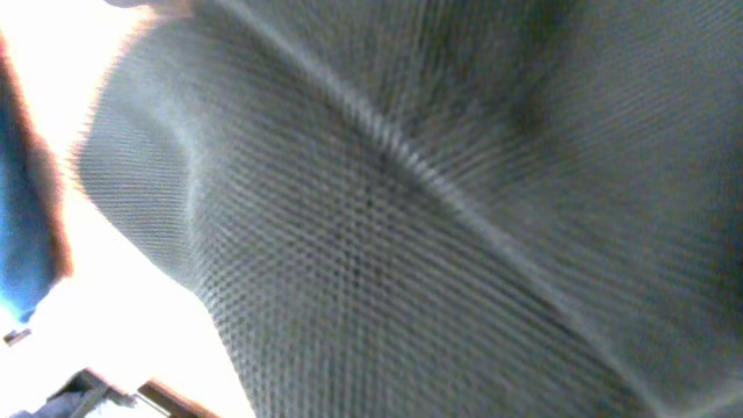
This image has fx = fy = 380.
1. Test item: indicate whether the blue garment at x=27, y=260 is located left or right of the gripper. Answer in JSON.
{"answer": "left"}
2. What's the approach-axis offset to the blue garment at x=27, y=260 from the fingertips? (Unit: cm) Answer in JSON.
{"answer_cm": 16.6}
